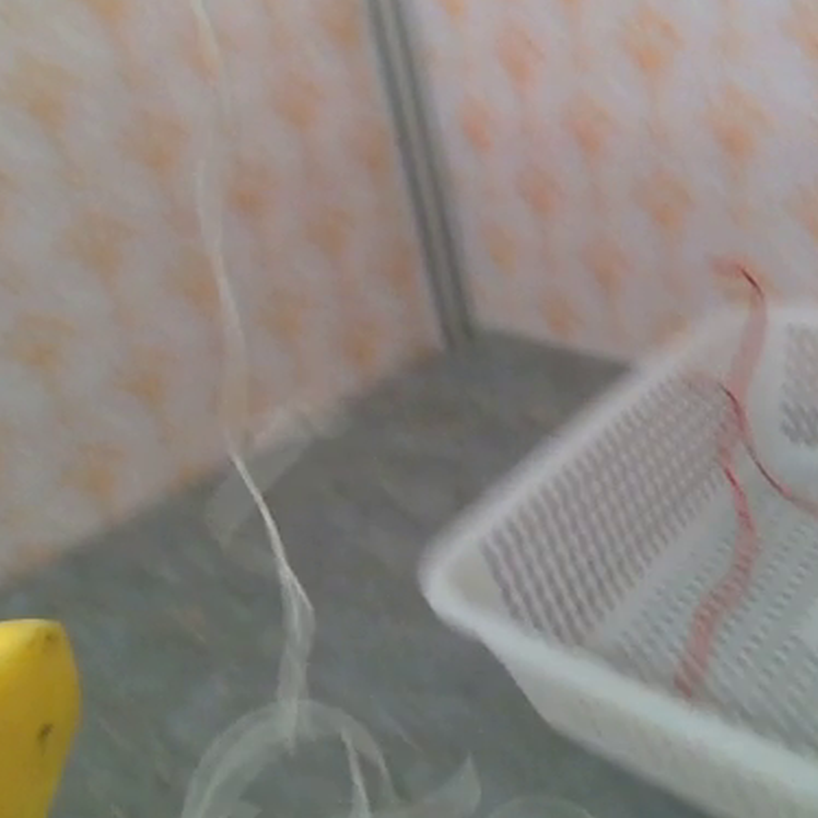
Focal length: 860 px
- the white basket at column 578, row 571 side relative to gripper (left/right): Right.
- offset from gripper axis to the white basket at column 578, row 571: Right by 58 mm, down by 248 mm.
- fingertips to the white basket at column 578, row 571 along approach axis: 299 mm.
